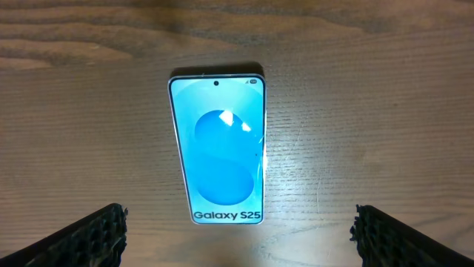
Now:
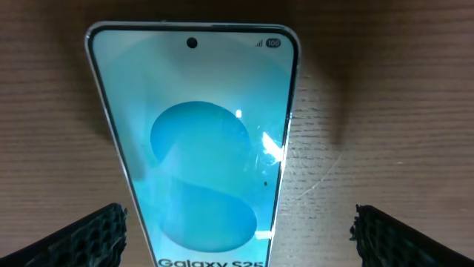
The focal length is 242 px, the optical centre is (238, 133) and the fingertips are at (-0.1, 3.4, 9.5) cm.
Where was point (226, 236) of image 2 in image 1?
[235, 193]
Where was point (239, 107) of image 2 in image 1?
[239, 112]
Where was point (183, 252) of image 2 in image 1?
[209, 206]
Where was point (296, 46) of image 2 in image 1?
[264, 82]
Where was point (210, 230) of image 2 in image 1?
[227, 188]
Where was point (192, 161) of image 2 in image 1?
[216, 143]
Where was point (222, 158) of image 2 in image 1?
[232, 141]
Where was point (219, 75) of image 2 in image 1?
[229, 97]
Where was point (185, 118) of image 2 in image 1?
[213, 119]
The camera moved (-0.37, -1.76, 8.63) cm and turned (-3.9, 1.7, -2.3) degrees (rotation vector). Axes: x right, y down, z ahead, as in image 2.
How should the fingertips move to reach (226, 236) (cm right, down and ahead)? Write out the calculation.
Same point in image 1: (235, 193)
Lens distortion: small
Corrected for the turn = (235, 193) rotated by (3.9, -1.7, 2.3) degrees = (226, 176)
Shift in y = 176 - 236 = -60 px
Pixels from centre = 176 - 133 = 43 px
Depth = (focal length * move down - pixels from centre * move ahead) / shift = (242 * (-1.76) - 43 * 8.63) / (-60) = (-425.92 - 371.09) / (-60) = -797.01 / (-60) = 13.3 cm
Right of the camera = (x - centre x) * depth / focal length = (226 - 238) * 13.3 / 242 = -0.7 cm
Down from the camera = (y - centre y) * depth / focal length = (236 - 133) * 13.3 / 242 = 5.7 cm
From the fingertips = (right, down, depth) - fingertips = (-0.7, 5.7, 13.3) - (-0.1, 3.4, 9.5) = (-0.6, 2.3, 3.8) cm
If I closed now, would that point be between the fingertips? no
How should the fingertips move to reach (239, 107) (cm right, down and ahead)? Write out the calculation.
Same point in image 1: (239, 112)
Lens distortion: small
Corrected for the turn = (239, 112) rotated by (3.9, -1.7, 2.3) degrees = (233, 95)
Shift in y = 95 - 107 = -12 px
Pixels from centre = 95 - 133 = -38 px
Depth = (focal length * move down - pixels from centre * move ahead) / shift = (242 * (-1.76) - (-38) * 8.63) / (-12) = (-425.92 - (-327.94)) / (-12) = -97.98 / (-12) = 8.2 cm
Right of the camera = (x - centre x) * depth / focal length = (239 - 238) * 8.2 / 242 = 0.0 cm
Down from the camera = (y - centre y) * depth / focal length = (107 - 133) * 8.2 / 242 = -0.9 cm
From the fingertips = (right, down, depth) - fingertips = (0.0, -0.9, 8.2) - (-0.1, 3.4, 9.5) = (0.1, -4.3, -1.3) cm
If I closed now, would that point be between the fingertips? no
